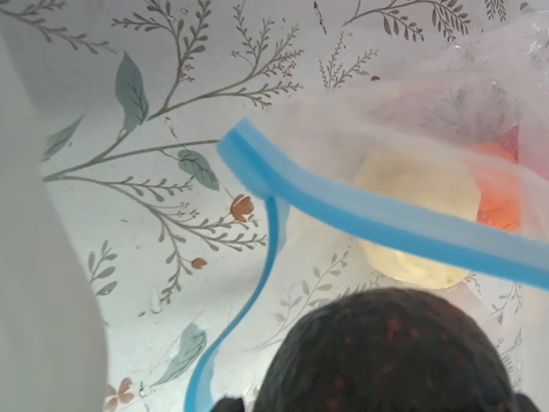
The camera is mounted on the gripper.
**Question:** How far would I have to move to get from point x=547, y=50 to point x=300, y=39 in a straight line?
Options: 11.8 cm | 2.8 cm | 24.0 cm | 5.8 cm
**Answer:** 24.0 cm

**Question:** What's farther from the viewpoint: point x=492, y=7 or point x=131, y=168?
Options: point x=131, y=168 | point x=492, y=7
**Answer:** point x=492, y=7

**Question:** State how much farther from the camera point x=300, y=39 is than point x=103, y=36.
Options: 16.4 cm | 5.8 cm | 9.8 cm | 3.5 cm
**Answer:** 3.5 cm

**Question:** Point x=19, y=90 vs point x=365, y=33: is the first one nearer the camera?
Options: Yes | No
**Answer:** Yes

**Question:** Tell me how far it is between point x=492, y=7 and point x=131, y=168.
Options: 53.8 cm | 37.7 cm | 18.5 cm | 26.4 cm
**Answer:** 26.4 cm

